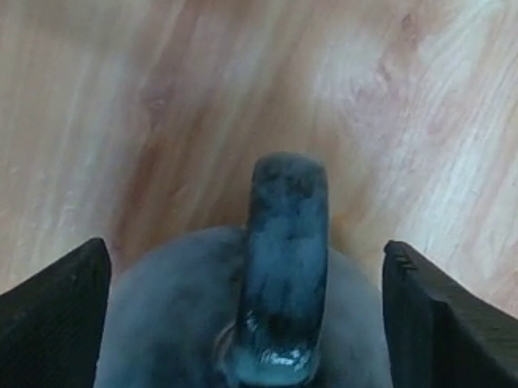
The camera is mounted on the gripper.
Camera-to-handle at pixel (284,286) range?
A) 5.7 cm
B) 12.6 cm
B) 12.6 cm
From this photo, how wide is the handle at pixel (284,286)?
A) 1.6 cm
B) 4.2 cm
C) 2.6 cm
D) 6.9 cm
A) 1.6 cm
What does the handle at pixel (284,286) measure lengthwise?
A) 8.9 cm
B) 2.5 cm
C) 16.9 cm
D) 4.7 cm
D) 4.7 cm
